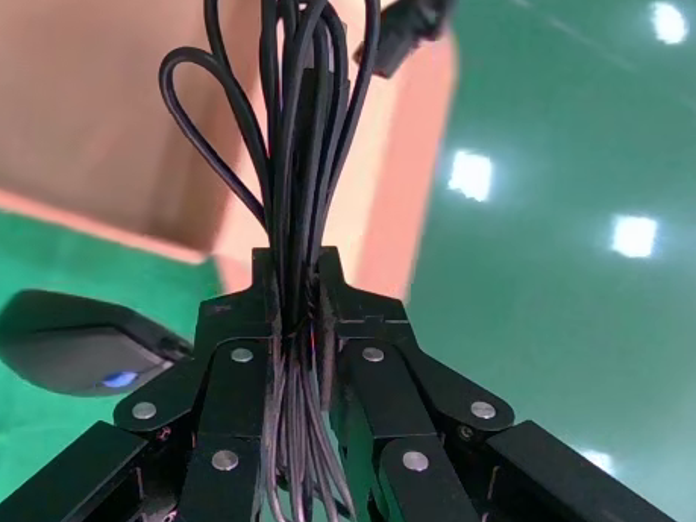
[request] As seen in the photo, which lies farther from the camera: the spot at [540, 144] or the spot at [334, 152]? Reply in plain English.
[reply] Given the spot at [540, 144] and the spot at [334, 152], the farther one from the lens is the spot at [540, 144].
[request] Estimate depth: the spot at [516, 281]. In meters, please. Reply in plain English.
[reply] From the viewpoint of this photo, the spot at [516, 281] is 0.712 m away.
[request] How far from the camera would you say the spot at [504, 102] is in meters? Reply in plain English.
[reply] The spot at [504, 102] is at a depth of 0.690 m.
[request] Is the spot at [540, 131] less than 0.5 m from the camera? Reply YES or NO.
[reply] NO
